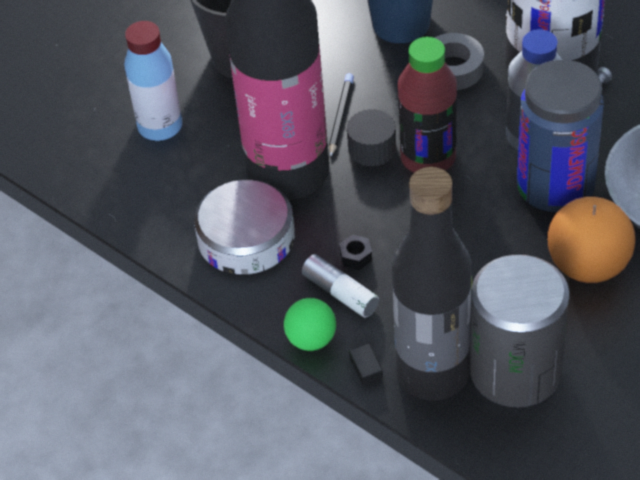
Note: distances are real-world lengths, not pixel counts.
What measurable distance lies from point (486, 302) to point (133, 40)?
415mm

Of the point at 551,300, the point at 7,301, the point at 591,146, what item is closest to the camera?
the point at 551,300

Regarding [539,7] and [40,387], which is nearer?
[539,7]

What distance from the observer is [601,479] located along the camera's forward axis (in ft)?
4.210

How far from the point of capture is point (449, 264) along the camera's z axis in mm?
1222

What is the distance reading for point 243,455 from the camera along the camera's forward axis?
2.220 meters

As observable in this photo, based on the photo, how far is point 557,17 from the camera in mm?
1475

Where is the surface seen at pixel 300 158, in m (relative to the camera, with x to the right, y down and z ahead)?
(-0.017, -0.071, 1.446)

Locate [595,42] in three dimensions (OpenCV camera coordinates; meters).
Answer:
(0.253, -0.181, 1.523)

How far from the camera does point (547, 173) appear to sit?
141.3 centimetres

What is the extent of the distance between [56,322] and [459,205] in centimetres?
105.2

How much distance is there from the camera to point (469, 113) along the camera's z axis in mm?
1538

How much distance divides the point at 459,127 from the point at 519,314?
1.049 ft

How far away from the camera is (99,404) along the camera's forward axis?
2286 millimetres

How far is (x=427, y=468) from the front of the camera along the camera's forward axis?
1.325 meters

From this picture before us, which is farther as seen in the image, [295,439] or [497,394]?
[295,439]

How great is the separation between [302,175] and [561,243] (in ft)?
0.792
